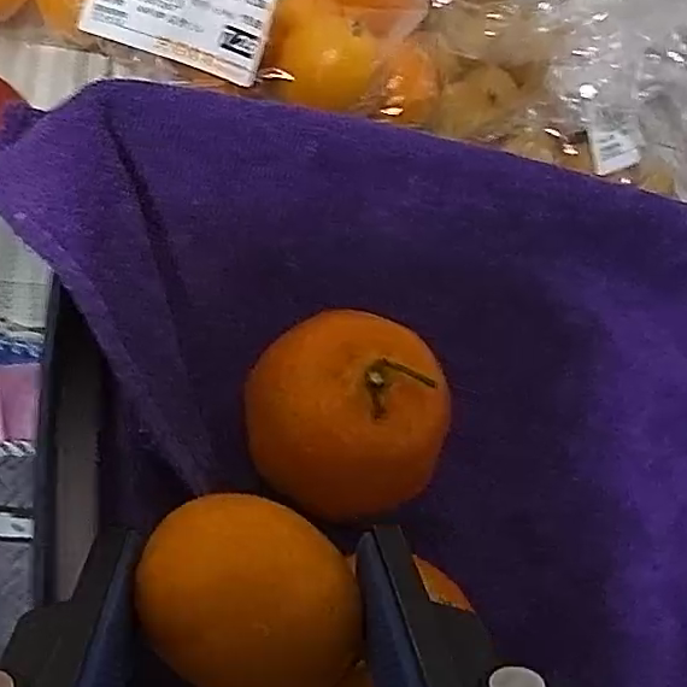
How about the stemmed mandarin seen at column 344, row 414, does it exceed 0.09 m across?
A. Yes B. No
B.
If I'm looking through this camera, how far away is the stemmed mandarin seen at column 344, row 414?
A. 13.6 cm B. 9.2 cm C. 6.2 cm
A.
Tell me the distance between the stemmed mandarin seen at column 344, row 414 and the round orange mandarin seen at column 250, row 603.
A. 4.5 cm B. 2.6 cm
A.
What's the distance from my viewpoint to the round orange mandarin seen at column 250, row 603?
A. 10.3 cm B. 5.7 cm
A.
